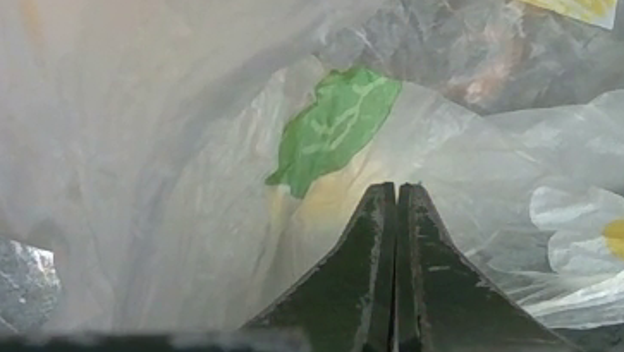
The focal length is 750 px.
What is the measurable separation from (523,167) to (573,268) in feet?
0.11

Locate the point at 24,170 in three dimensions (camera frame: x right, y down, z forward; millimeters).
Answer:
(-72, -2, 200)

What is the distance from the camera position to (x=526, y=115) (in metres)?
0.23

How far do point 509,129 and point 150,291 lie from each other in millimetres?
116

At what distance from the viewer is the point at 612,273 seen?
220mm

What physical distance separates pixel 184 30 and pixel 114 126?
3.2cm

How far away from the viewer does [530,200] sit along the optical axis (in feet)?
0.71

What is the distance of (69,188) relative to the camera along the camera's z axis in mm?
203

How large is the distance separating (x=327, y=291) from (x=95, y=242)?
126 mm

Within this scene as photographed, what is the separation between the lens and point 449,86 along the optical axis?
22.9 cm

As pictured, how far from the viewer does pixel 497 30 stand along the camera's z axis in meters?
0.23

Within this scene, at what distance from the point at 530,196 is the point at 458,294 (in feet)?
0.44

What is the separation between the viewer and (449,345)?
7.6 cm

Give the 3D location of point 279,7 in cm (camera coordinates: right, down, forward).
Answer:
(-0.9, -4.9, 21.4)

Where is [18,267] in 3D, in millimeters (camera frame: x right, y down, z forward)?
(-76, 23, 209)

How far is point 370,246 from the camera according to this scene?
0.368ft

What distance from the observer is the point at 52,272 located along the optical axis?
0.21m

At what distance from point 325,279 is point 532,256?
137mm
